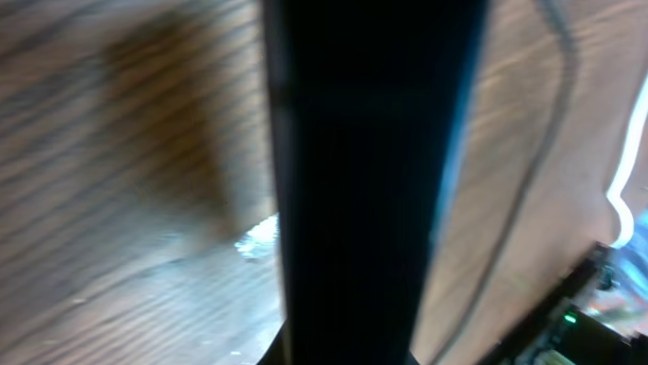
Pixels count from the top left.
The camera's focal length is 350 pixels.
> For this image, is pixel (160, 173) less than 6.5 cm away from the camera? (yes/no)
No
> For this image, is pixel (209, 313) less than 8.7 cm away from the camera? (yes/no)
No
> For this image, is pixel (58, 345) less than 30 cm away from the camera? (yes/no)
Yes
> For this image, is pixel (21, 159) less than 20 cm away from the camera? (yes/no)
Yes
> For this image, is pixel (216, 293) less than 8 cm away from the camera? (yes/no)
No
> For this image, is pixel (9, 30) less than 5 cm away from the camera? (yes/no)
No
